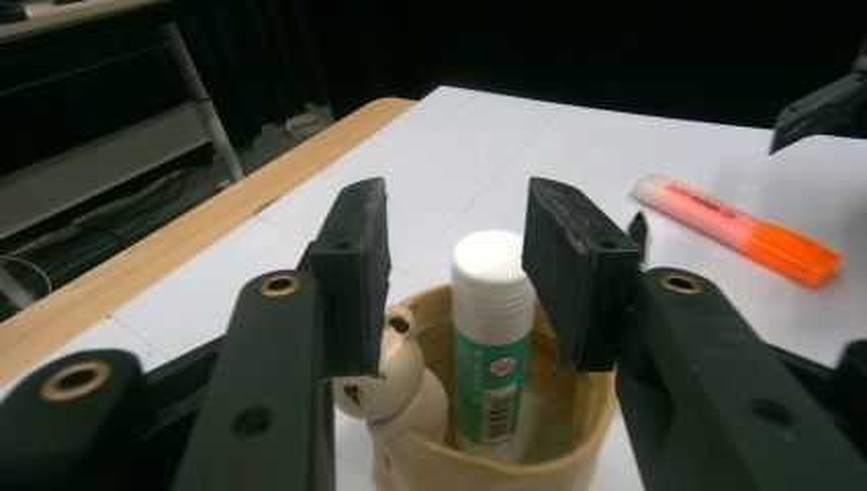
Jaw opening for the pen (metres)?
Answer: 0.021 m
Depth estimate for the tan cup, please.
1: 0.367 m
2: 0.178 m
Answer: 2
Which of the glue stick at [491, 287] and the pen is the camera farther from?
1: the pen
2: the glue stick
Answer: 1
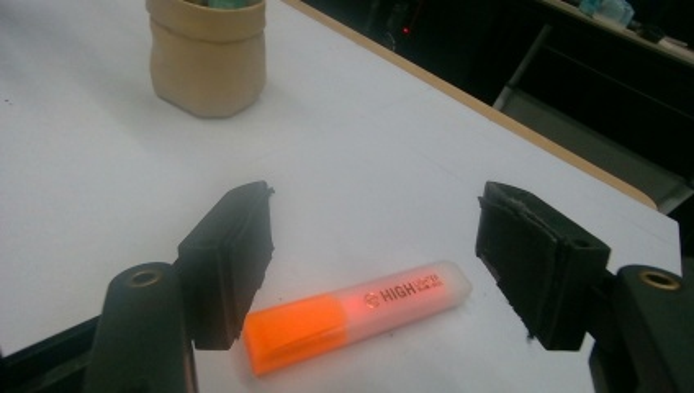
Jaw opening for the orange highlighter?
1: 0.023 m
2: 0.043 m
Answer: 1
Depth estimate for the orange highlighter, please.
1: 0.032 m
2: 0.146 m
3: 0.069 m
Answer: 2
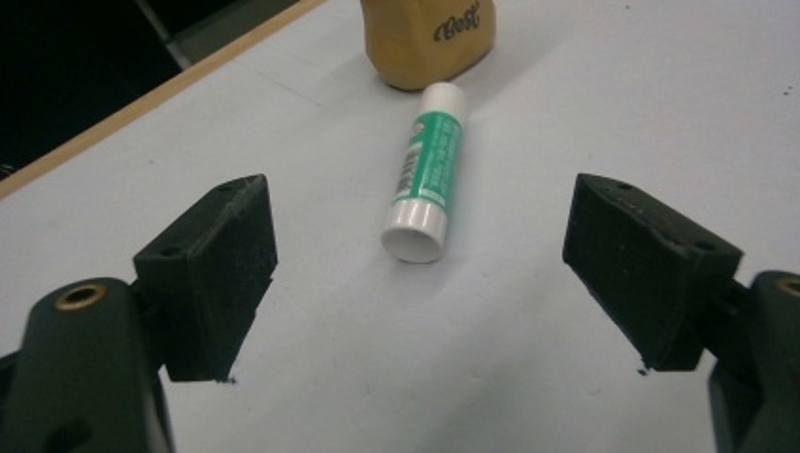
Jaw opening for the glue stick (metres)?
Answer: 0.022 m
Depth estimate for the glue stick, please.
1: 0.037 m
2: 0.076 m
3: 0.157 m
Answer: 3
